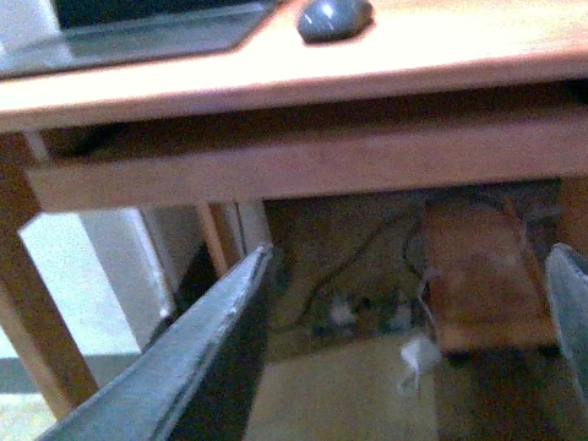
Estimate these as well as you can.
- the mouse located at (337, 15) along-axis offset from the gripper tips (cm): 37.7
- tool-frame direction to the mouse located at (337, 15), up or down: down
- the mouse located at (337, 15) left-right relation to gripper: left
